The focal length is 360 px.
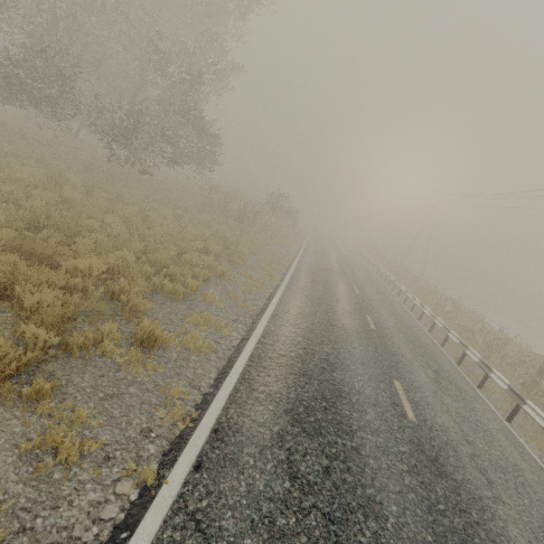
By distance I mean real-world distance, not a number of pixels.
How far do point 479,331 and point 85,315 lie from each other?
19791 millimetres

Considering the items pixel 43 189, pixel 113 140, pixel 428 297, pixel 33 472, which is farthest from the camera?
pixel 428 297

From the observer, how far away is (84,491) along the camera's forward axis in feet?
11.1

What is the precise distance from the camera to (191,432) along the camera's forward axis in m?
4.55

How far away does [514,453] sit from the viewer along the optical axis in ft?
27.6

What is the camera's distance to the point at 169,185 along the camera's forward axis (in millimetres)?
28743

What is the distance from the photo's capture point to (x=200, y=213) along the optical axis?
844 inches

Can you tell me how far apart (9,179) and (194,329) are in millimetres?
8876

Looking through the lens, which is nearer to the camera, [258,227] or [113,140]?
[113,140]

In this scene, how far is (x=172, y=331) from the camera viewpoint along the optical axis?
277 inches

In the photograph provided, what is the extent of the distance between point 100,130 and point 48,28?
531cm

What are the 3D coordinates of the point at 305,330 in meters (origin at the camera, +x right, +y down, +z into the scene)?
(0.88, 1.61, 9.89)

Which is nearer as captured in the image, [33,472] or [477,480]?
[33,472]

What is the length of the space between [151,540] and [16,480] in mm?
1359

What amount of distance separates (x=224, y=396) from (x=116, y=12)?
2148 centimetres

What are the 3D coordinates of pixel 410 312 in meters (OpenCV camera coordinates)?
(8.00, 2.37, 21.32)

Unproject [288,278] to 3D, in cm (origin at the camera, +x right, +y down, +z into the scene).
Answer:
(67, 26, 1558)

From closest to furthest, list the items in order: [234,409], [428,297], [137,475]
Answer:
[137,475] → [234,409] → [428,297]

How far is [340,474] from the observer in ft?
16.2

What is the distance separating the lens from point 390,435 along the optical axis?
6.47m

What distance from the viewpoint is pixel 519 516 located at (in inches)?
235

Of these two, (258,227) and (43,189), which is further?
(258,227)

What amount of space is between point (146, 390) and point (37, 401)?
1.39 m
